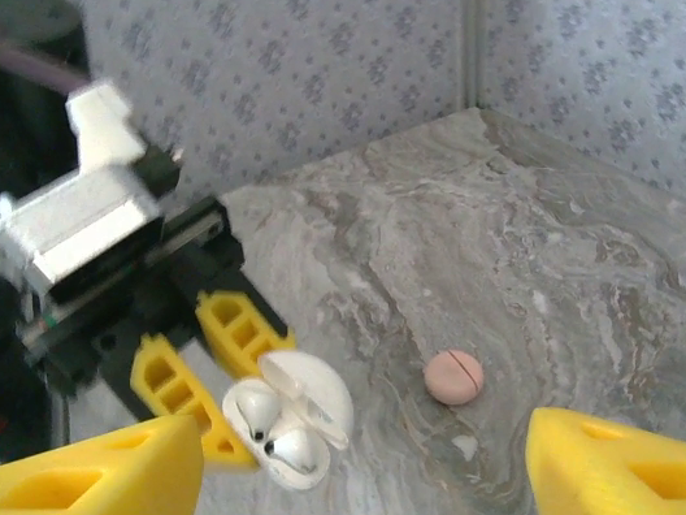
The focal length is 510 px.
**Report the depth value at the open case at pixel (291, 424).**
Approximately 190 mm.

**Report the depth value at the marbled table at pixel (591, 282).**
Approximately 514 mm.

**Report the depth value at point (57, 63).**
Approximately 199 mm.

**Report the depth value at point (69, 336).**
Approximately 195 mm.

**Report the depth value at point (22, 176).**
Approximately 205 mm.

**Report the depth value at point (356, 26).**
Approximately 783 mm.

